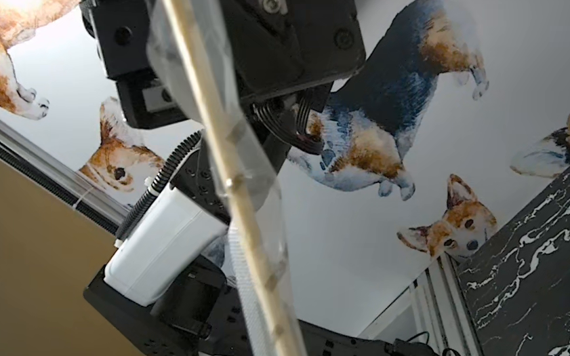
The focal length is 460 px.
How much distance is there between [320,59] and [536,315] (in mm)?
505

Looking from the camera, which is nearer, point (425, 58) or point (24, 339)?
point (425, 58)

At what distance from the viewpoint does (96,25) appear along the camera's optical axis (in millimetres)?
183

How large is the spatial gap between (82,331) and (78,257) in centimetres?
18.1

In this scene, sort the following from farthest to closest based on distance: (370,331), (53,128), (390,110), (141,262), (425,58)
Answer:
(370,331)
(53,128)
(390,110)
(425,58)
(141,262)

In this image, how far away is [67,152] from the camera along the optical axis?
75.2 centimetres

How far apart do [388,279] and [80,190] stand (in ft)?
1.69

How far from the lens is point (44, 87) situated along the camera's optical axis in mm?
716

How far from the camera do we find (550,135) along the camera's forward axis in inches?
25.69

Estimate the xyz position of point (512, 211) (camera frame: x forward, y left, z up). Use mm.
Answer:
(721, -386, -53)

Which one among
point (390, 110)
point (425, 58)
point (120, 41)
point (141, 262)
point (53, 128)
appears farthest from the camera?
point (53, 128)

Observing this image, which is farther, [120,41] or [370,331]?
[370,331]

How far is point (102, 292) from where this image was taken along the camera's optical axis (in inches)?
17.12

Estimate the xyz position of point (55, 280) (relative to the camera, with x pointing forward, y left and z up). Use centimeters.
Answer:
(102.3, 45.2, -19.0)

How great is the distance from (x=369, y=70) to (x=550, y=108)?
0.28 m

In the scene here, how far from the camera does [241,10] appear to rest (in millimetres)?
155

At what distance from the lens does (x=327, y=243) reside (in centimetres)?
78.5

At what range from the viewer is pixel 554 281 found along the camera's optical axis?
52.7cm

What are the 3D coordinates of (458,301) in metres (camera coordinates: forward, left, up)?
(0.665, -0.265, -0.174)

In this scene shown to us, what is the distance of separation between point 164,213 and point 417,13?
0.44 meters

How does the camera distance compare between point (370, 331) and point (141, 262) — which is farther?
point (370, 331)

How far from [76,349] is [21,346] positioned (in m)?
0.12

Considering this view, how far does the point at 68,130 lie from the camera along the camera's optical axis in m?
0.74
